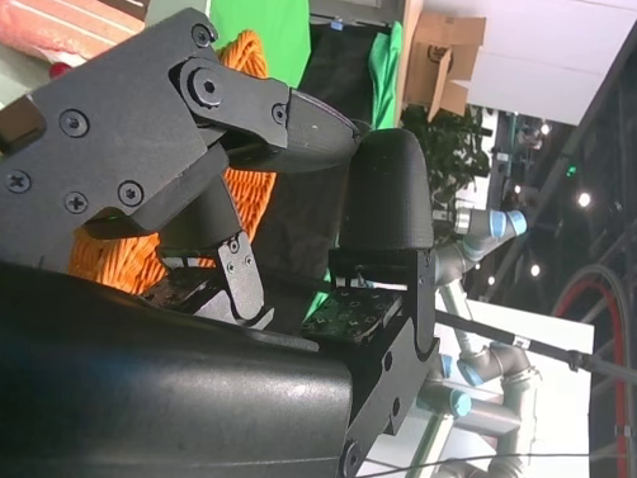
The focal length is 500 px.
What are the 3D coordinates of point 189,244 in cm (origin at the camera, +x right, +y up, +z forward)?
(-4.3, -0.2, 16.9)

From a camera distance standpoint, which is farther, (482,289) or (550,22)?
(482,289)

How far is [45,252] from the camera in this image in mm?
86

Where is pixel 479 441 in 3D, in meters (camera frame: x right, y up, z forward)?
(0.527, -0.669, 1.559)

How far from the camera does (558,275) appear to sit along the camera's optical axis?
525.2 centimetres

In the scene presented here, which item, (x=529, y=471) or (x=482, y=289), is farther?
(x=482, y=289)

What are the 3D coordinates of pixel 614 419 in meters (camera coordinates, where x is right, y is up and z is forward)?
(2.368, -1.444, 3.695)

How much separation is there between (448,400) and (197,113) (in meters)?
1.41

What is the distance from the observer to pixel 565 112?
2.61 metres

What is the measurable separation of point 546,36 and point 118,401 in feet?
8.86

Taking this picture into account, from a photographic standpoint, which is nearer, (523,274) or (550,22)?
(550,22)

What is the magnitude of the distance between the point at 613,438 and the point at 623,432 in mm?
206

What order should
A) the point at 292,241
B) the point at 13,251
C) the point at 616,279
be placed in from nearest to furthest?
the point at 13,251 → the point at 292,241 → the point at 616,279

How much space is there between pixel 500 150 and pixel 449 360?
4.40 metres

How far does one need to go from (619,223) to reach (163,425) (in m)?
4.93

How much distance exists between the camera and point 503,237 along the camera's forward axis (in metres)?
1.32

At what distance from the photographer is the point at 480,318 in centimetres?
187.1

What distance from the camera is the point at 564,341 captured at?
1810 mm

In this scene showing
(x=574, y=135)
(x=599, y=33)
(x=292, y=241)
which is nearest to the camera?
(x=292, y=241)

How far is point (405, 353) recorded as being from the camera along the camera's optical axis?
0.13 metres

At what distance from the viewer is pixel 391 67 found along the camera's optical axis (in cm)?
126.5

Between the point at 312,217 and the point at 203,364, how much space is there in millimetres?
973

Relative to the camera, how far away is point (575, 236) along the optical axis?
204.18 inches
